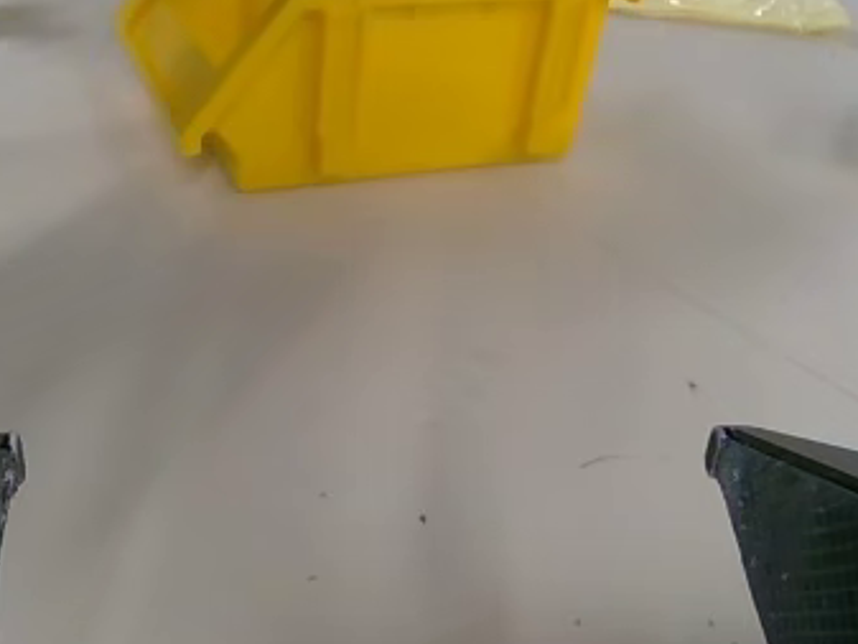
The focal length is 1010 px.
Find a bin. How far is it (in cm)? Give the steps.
Location: (421, 36)
Opposite edges: (139, 65), (607, 11)
Size in the image = √((607 - 139)² + (65 - 11)²) = 471 px
Real size ≈ 18.0 cm
Depth = focal length · real size / size in the image = 1010 · 18.0 / 471 = 38.6 cm
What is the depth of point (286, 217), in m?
0.377
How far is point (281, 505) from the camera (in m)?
0.256
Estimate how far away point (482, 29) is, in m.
0.363
